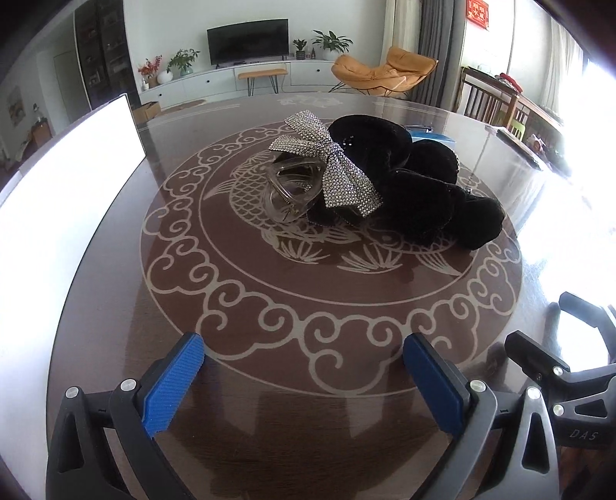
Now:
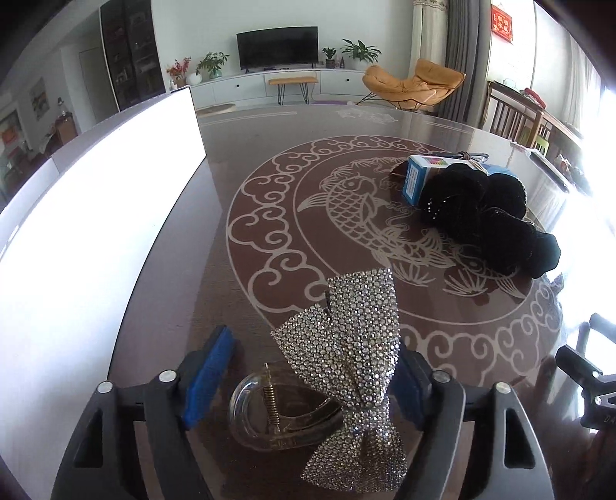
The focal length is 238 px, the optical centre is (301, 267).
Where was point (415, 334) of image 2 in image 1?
[292, 315]
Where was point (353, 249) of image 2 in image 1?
[244, 230]
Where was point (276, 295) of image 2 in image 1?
[166, 278]
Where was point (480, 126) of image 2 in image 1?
[454, 110]
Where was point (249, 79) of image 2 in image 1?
[219, 74]
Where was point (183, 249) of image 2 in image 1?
[109, 244]
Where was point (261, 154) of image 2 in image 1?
[191, 149]
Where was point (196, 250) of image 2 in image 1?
[118, 244]
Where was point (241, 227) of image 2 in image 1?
[153, 220]
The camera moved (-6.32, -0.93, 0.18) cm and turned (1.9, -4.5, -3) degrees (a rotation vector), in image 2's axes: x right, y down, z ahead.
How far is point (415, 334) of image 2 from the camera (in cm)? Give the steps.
Match in image 1: (292, 315)
Lens distortion: too large to triangulate
Estimated depth ≈ 12.3 cm
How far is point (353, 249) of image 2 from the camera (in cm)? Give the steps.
Match in image 1: (244, 230)
Lens distortion: small
Corrected for the turn = (244, 230) rotated by (-1.9, 4.5, 3) degrees = (265, 236)
Parallax in x = 265 - 353 = -88 px
Pixels from centre = 265 - 301 = -36 px
Depth = (focal length × move right - pixels from centre × move ahead) / parallax = (238 × (-6.32) - (-36) × 0.18) / (-88) = (-1504.16 - (-6.48)) / (-88) = -1497.68 / (-88) = 17.0 cm
